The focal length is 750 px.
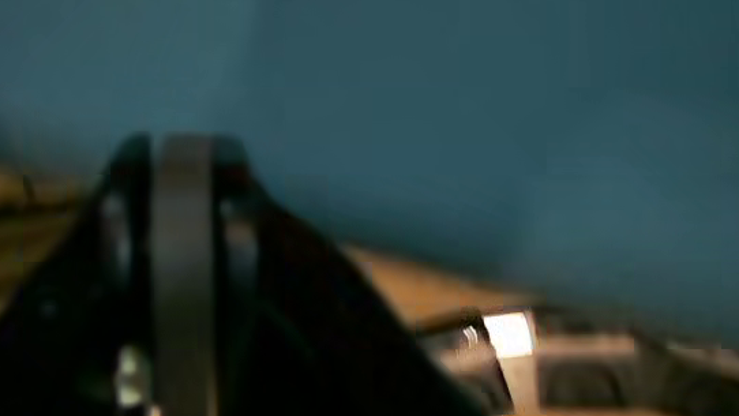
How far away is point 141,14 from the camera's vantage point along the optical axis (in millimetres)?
196

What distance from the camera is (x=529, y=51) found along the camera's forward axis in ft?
0.609

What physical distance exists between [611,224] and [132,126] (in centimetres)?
12.0

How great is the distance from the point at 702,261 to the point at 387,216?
68mm

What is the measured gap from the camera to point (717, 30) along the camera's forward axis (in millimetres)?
182

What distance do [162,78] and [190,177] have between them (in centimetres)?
11.5

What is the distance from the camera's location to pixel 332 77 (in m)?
0.191

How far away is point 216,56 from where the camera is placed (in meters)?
0.194

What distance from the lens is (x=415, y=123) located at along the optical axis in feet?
0.617

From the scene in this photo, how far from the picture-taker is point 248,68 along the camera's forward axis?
0.193 meters

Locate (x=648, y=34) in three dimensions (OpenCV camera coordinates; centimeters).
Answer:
(5.9, -3.8, 18.3)

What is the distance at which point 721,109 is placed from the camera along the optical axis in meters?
0.182

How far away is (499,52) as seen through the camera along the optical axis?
0.186 m

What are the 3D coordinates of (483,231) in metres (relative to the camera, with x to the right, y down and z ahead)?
(0.025, 0.006, 0.188)

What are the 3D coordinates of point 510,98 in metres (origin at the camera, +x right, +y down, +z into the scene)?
(0.031, -0.025, 0.186)
